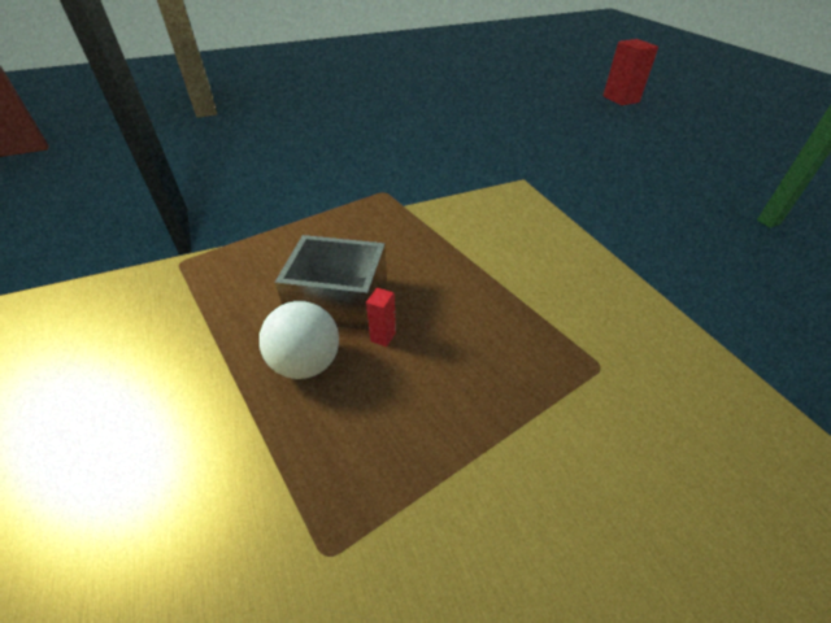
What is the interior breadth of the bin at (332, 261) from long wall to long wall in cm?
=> 7.0 cm.
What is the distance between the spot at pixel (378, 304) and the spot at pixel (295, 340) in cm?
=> 8.5 cm.
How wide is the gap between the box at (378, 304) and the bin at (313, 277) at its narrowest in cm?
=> 0.7 cm.
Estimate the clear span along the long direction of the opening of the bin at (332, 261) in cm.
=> 8.4 cm.
